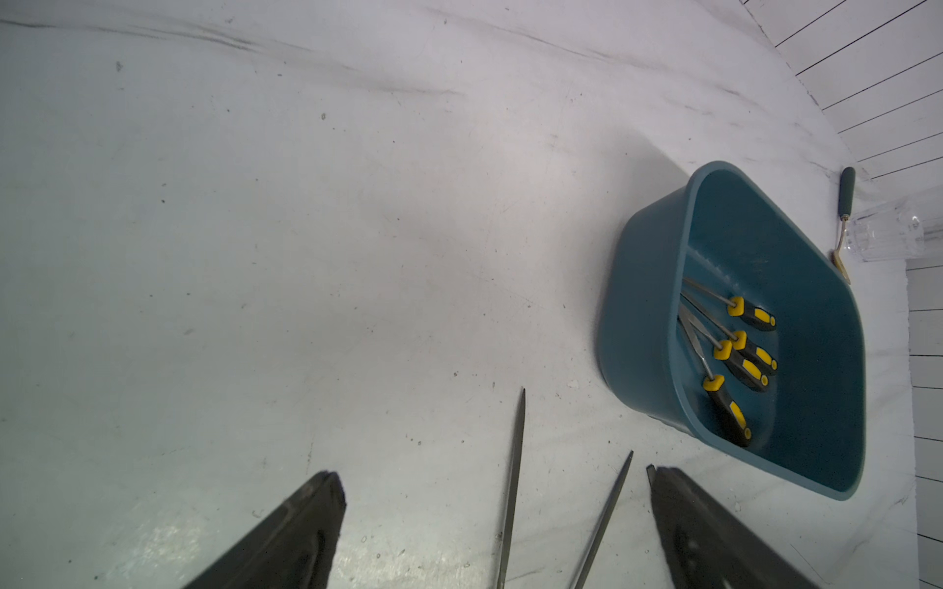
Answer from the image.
* **the teal storage box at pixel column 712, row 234 forward offset from the fingertips along the tool axis (meters):** 0.20
* **the teal storage box lateral offset from the fingertips (meters):** right: 0.18
